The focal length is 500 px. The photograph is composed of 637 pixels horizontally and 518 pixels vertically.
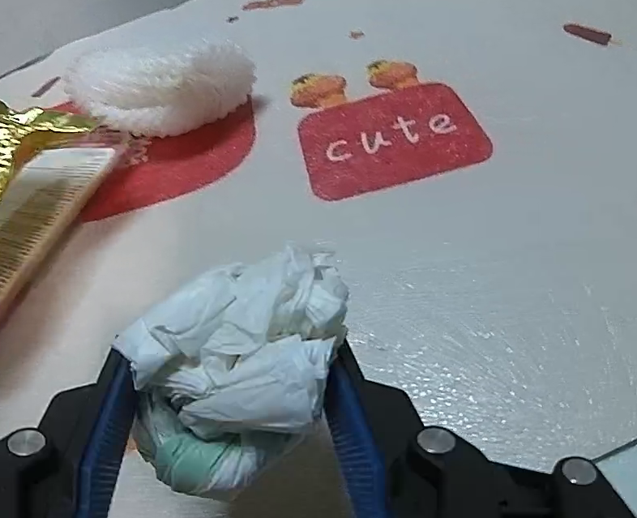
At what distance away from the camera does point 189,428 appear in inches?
3.79

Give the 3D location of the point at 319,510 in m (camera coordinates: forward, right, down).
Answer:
(0.145, 0.003, 0.080)

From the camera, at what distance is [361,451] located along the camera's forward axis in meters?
0.083

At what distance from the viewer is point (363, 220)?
219mm

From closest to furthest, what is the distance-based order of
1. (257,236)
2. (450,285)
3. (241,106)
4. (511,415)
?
(511,415) → (450,285) → (257,236) → (241,106)

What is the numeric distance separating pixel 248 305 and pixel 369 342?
8.9cm

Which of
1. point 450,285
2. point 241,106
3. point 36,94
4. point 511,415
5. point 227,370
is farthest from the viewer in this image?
point 36,94

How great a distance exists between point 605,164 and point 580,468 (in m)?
0.183

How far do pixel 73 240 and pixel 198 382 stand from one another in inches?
7.79

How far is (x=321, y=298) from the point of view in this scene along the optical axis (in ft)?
0.334

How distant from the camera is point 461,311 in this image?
0.593 feet

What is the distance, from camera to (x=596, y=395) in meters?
0.148

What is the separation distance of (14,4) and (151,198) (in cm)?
104.3

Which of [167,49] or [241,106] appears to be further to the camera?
[241,106]

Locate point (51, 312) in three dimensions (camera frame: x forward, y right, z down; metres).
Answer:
(0.221, -0.131, 0.028)

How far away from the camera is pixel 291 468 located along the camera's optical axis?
6.13 inches

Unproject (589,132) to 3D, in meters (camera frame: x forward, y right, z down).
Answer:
(0.224, 0.142, -0.060)

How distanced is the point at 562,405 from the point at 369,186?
0.131 metres

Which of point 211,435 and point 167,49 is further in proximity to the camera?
point 167,49

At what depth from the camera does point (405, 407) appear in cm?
9.2

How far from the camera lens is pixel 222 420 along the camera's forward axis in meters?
0.090

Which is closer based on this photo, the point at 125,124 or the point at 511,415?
the point at 511,415
